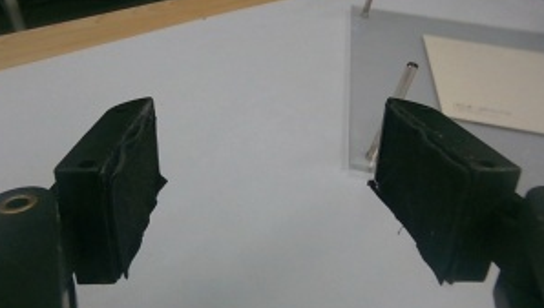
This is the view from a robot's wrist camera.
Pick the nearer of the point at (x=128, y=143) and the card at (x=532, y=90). point at (x=128, y=143)
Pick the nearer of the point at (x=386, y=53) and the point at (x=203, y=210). point at (x=203, y=210)
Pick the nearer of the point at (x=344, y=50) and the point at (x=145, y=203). point at (x=145, y=203)
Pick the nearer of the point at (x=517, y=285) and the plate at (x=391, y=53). point at (x=517, y=285)
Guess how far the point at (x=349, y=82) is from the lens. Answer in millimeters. 322
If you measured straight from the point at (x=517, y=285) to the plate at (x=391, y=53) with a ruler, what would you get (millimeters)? 323
